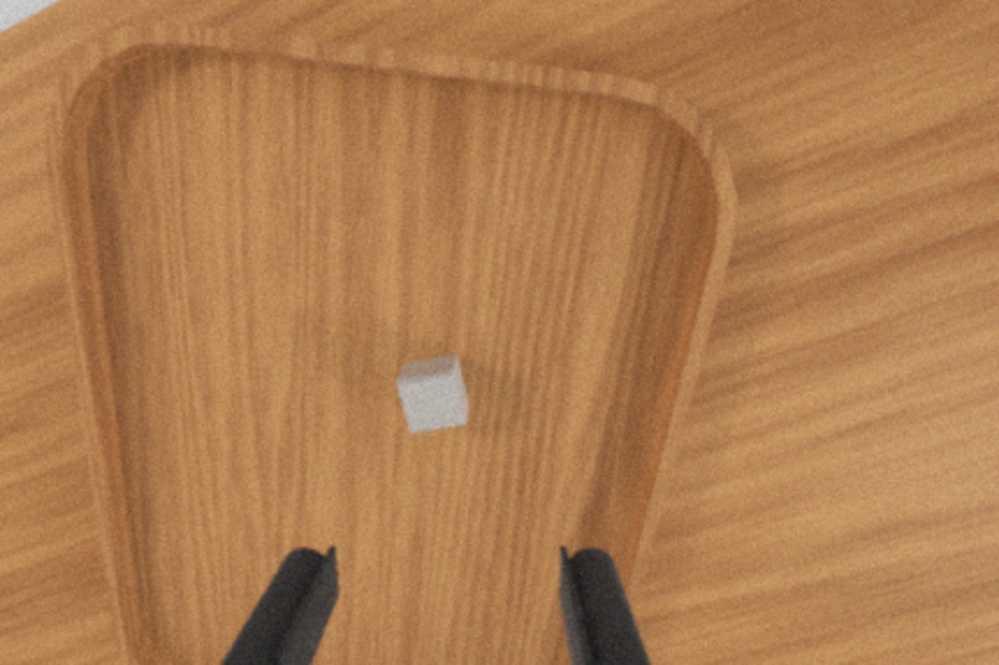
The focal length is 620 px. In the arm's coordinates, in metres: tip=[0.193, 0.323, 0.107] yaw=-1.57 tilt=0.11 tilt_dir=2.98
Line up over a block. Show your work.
Block: pixel (432, 392)
Where the gripper would land: (471, 389)
Error right in the image ~ -0.012 m
Error up in the image ~ 0.006 m
Image right, in the arm's axes = (cos(yaw), sin(yaw)) = (cos(-1.57), sin(-1.57)) = (0.001, -1.000)
Image up, in the arm's axes = (-sin(yaw), cos(yaw)) = (1.000, 0.001)
Move = error right * image right + error up * image up = -0.012 * (0.001, -1.000) + 0.006 * (1.000, 0.001) = (0.006, 0.012) m
New position = tip + move = (0.193, 0.323) + (0.006, 0.012) = (0.199, 0.335) m
Length of the move = sqrt(0.006**2 + 0.012**2) = 0.013 m
Lined up to begin with (within 0.02 m)? 0.013 < 0.02, so yes
